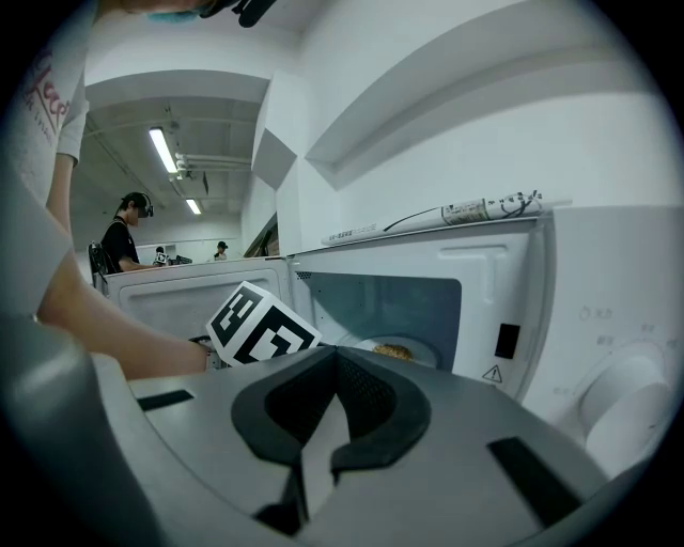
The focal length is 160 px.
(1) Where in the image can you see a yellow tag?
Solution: This photo doesn't show any yellow tag.
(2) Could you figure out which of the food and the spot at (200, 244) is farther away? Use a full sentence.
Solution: Of the food and the spot at (200, 244), the more remote from the camera is the spot at (200, 244).
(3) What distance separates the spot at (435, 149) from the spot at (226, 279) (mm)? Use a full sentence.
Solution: The direct distance between the spot at (435, 149) and the spot at (226, 279) works out to 598 mm.
